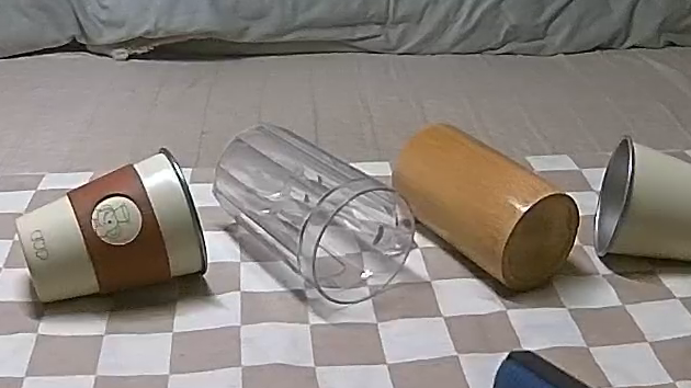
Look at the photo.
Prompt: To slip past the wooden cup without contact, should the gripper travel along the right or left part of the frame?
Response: Left.

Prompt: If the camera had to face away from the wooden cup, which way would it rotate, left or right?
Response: Left.

